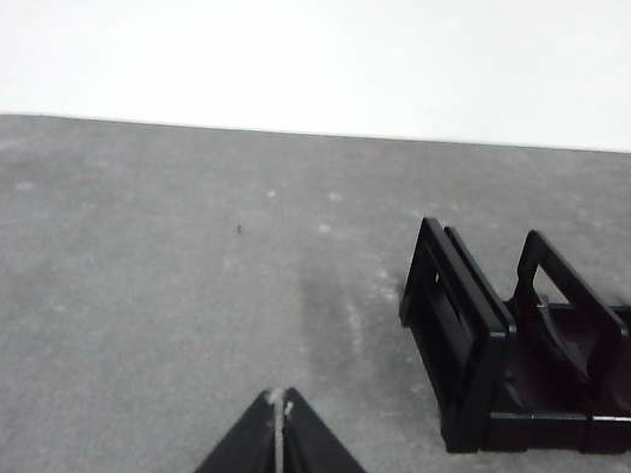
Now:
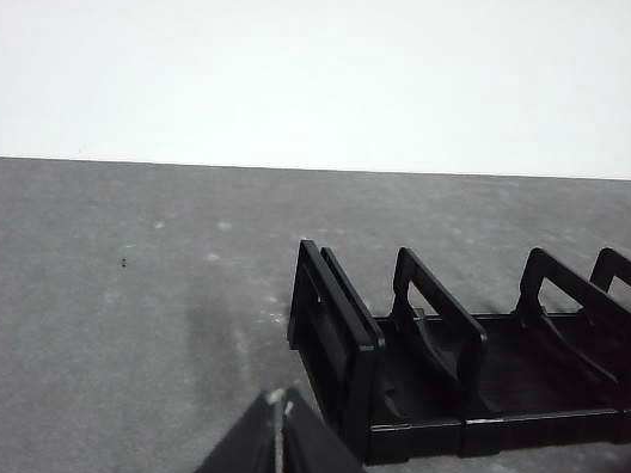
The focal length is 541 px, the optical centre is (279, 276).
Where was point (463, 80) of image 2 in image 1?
[600, 47]
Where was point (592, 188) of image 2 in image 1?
out of view
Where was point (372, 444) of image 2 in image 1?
[489, 431]
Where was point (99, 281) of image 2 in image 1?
[218, 246]
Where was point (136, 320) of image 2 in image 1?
[253, 287]
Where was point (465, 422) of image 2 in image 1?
[591, 417]
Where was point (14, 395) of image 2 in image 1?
[148, 349]
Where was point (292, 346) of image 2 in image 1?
[404, 324]
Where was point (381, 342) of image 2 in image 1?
[512, 328]
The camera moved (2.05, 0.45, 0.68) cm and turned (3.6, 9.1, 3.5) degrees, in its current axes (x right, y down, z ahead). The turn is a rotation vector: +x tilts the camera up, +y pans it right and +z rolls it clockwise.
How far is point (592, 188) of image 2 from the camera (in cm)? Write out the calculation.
In image 1: out of view, so can't triangulate
Estimated depth ~ 79.0 cm
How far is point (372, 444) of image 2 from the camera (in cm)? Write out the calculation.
In image 1: (489, 431)
Lens distortion: small
With the camera's turn undone = (489, 431) rotated by (-3.6, -9.1, -3.5) degrees = (408, 450)
Shift in x = 408 - 372 = 36 px
Pixels from centre = 408 - 279 = 129 px
Depth = (focal length * move right - pixels from centre * move ahead) / shift = (541 * 2.05 - 129 * 0.68) / 36 = (1109.05 - 87.72) / 36 = 1021.33 / 36 = 28.4 cm
